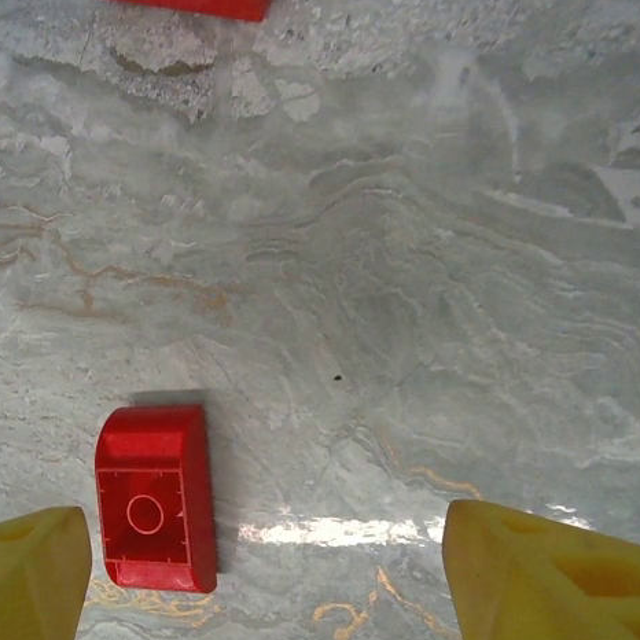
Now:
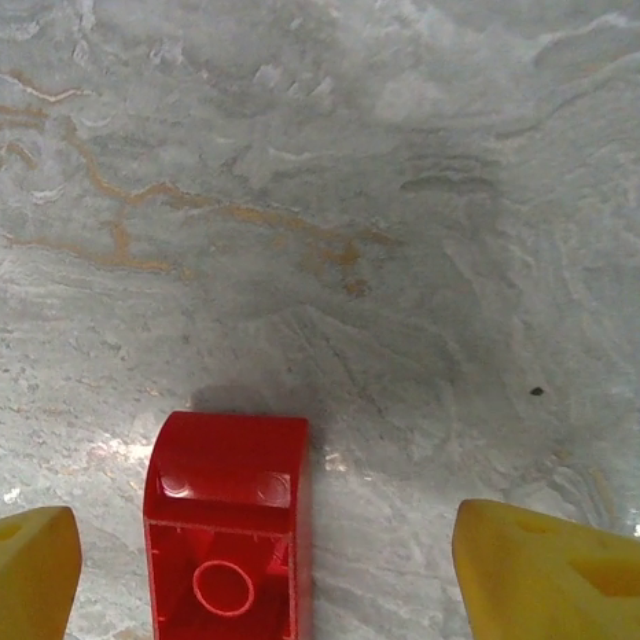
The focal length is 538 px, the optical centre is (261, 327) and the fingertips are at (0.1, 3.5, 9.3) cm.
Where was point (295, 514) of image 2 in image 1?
[184, 457]
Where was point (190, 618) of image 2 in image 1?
[125, 538]
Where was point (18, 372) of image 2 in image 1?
[23, 392]
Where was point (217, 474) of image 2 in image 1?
[141, 440]
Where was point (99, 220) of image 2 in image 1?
[74, 289]
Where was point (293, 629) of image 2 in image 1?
[187, 536]
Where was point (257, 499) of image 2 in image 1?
[164, 453]
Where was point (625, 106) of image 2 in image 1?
[360, 206]
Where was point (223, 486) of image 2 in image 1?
[144, 447]
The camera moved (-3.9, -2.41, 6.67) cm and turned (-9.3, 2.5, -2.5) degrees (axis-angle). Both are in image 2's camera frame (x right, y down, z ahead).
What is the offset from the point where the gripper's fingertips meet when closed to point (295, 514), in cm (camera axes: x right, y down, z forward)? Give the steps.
Same point in image 1: (184, 457)
Lens distortion: small
With the camera's turn undone = (184, 457) rotated by (9.3, -2.5, 2.5) degrees = (158, 364)
Disparity in y = 364 - 514 = -150 px
Pixels from centre = 364 - 327 = 37 px
Depth = (focal length * move down - pixels from centre * move ahead) / disparity = (538 * (-2.41) - 37 * 6.67) / (-150) = (-1296.58 - 246.79) / (-150) = -1543.37 / (-150) = 10.3 cm
Right of the camera = (x - centre x) * depth / focal length = (295 - 261) * 10.3 / 538 = 0.7 cm
Down from the camera = (y - centre y) * depth / focal length = (514 - 327) * 10.3 / 538 = 3.6 cm
Offset = (right, down, depth) - fingertips = (0.7, 3.6, 10.3) - (0.1, 3.5, 9.3) = (0.6, 0.1, 1.0) cm
Between the fingers? maybe
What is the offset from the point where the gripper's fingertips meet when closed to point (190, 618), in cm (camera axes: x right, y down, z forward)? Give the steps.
Same point in image 1: (125, 538)
Lens distortion: small
With the camera's turn undone = (125, 538) rotated by (9.3, -2.5, 2.5) degrees = (100, 438)
Disparity in y = 438 - 618 = -180 px
Pixels from centre = 438 - 327 = 111 px
Depth = (focal length * move down - pixels from centre * move ahead) / disparity = (538 * (-2.41) - 111 * 6.67) / (-180) = (-1296.58 - 740.37) / (-180) = -2036.95 / (-180) = 11.3 cm
Right of the camera = (x - centre x) * depth / focal length = (190 - 261) * 11.3 / 538 = -1.5 cm
Down from the camera = (y - centre y) * depth / focal length = (618 - 327) * 11.3 / 538 = 6.1 cm
Offset = (right, down, depth) - fingertips = (-1.5, 6.1, 11.3) - (0.1, 3.5, 9.3) = (-1.6, 2.6, 2.0) cm
Between the fingers? no
